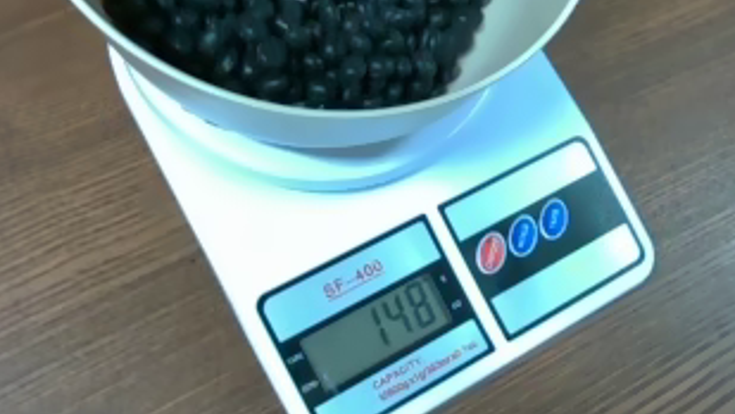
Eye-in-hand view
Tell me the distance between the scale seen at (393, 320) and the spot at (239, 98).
4.2 in
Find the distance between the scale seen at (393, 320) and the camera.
10.6 in
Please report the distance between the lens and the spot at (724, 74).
13.5 in
